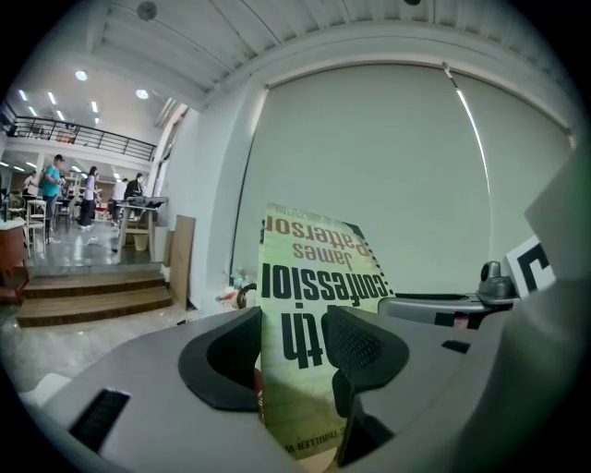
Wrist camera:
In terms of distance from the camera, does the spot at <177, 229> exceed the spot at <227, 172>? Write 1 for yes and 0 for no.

1

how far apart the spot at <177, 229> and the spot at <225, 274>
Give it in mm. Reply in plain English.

Straight line: 906 millimeters.

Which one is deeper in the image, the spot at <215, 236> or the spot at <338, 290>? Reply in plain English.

The spot at <215, 236> is further.

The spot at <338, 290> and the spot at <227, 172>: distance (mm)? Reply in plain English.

About 1228 millimeters.

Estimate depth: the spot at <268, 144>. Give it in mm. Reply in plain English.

The spot at <268, 144> sits about 1034 millimeters away.

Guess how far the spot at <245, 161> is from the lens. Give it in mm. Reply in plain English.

It's about 1128 millimeters away.

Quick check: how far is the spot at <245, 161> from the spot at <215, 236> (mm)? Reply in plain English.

My estimate is 713 millimeters.

